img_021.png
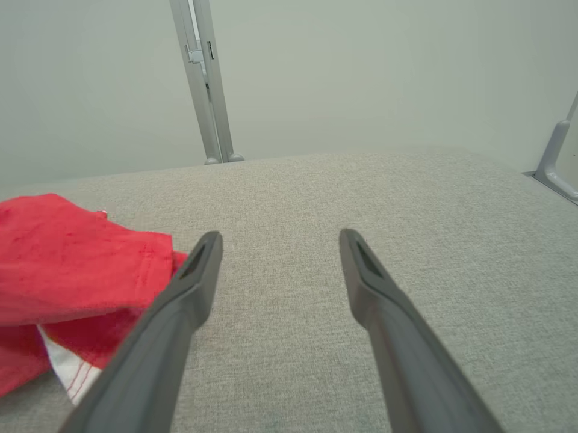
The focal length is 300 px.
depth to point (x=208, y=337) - 0.19 m.
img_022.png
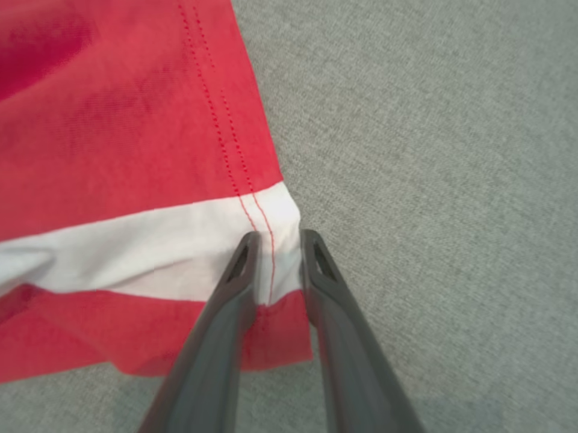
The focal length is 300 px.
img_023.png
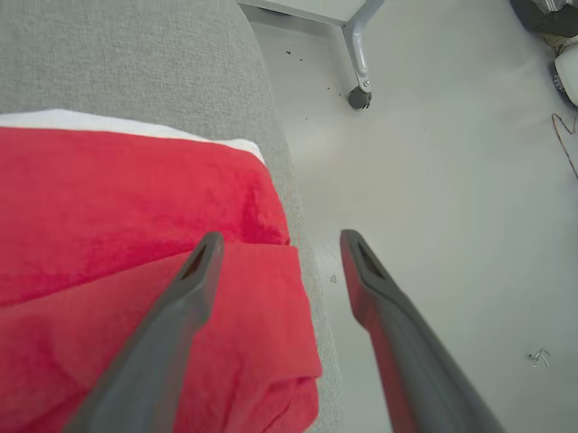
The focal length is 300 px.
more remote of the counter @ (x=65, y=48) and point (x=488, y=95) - Point (x=488, y=95).
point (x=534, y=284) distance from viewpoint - 1.17 m.
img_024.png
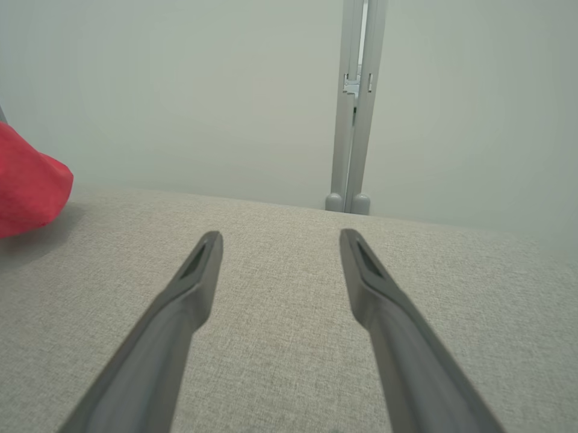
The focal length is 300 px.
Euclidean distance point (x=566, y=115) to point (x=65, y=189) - 0.80 m.
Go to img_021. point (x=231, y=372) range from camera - 0.17 m.
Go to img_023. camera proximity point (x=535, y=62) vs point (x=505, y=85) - Point (x=505, y=85).
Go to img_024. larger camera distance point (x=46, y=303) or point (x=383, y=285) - Point (x=46, y=303).
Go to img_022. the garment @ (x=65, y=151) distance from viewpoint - 0.10 m.
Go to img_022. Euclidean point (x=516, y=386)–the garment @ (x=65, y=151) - 0.18 m.
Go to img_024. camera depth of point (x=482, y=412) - 0.05 m.
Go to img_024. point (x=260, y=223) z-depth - 0.35 m.
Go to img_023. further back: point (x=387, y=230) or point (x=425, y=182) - Point (x=425, y=182).
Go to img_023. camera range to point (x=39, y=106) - 0.14 m.
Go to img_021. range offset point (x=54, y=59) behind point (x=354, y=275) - 0.48 m.
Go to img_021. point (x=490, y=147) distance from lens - 0.87 m.
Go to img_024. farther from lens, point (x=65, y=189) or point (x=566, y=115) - Point (x=566, y=115).
